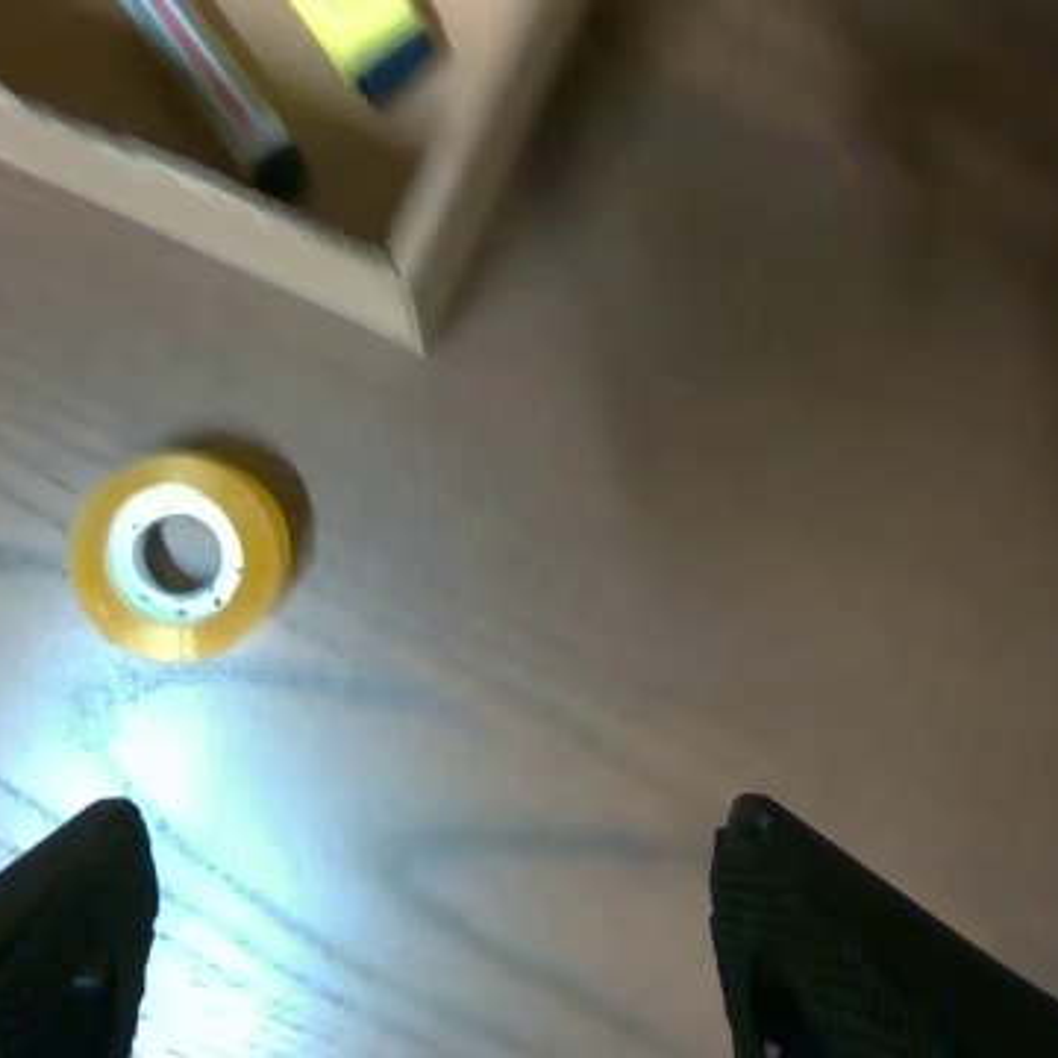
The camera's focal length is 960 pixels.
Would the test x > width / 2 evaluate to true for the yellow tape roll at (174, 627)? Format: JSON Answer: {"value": "no"}
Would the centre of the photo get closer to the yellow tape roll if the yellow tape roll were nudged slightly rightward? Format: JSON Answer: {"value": "yes"}
